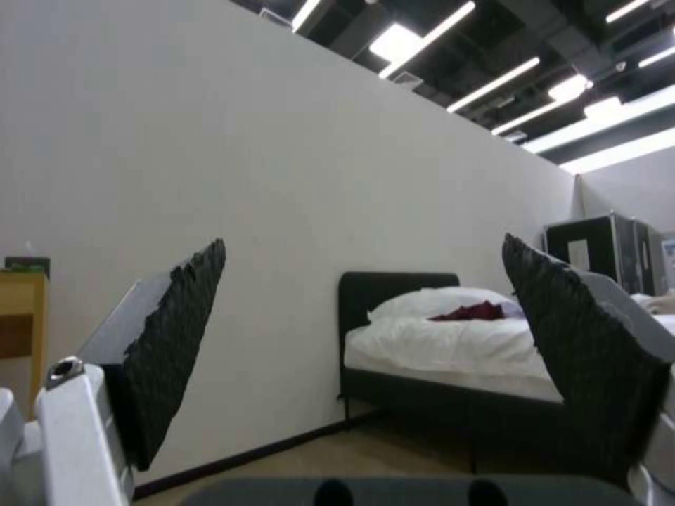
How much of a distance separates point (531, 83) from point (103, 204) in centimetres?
637.0

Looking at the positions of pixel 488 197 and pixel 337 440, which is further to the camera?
pixel 488 197

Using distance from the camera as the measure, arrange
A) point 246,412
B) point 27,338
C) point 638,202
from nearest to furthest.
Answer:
point 27,338
point 246,412
point 638,202

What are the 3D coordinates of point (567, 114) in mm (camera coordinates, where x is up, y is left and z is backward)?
(1988, -4313, -6459)

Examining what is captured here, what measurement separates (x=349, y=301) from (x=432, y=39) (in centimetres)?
360.2

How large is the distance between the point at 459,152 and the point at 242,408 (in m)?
2.651

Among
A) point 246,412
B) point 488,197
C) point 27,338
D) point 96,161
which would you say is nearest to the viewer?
point 27,338

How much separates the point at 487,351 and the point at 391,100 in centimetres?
187.8

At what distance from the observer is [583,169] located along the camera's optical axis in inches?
202.11

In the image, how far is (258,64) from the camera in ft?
7.072

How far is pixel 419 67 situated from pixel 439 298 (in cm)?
421.9

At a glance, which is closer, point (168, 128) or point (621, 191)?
point (168, 128)

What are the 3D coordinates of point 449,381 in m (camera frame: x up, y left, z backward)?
(-0.459, -0.534, -1.653)

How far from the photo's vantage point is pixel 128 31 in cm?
172.7

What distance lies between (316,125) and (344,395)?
4.580 ft

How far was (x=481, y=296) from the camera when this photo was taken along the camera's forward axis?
2.418 metres

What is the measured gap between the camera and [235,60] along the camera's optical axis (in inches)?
81.27

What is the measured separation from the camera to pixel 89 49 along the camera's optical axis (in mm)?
1621

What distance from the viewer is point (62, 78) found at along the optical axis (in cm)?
154.8

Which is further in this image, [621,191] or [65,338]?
[621,191]

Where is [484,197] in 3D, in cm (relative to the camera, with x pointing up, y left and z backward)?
(44.2, -152.2, -357.7)

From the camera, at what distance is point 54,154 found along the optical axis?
1.509m

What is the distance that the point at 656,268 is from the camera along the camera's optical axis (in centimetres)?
440.5
